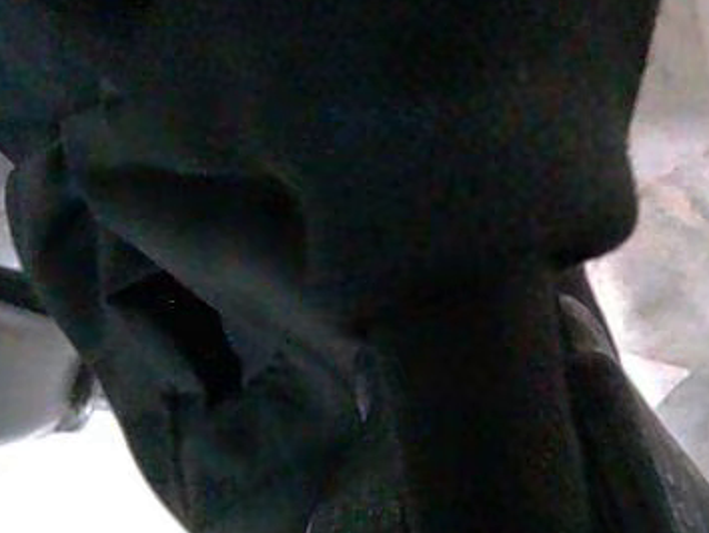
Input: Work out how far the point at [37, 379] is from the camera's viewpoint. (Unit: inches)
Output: It's roughly 15 inches from the lens.
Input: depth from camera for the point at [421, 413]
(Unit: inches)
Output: 2 inches or so.
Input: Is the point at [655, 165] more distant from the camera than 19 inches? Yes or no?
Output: Yes
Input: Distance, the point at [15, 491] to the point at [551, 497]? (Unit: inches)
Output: 30 inches
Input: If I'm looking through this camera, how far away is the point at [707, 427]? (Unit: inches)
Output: 32 inches.
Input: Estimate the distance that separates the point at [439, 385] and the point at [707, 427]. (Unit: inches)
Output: I get 34 inches.
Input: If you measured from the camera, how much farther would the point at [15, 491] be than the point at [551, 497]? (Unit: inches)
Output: Roughly 26 inches farther from the camera.
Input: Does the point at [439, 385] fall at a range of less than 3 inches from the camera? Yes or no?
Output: Yes
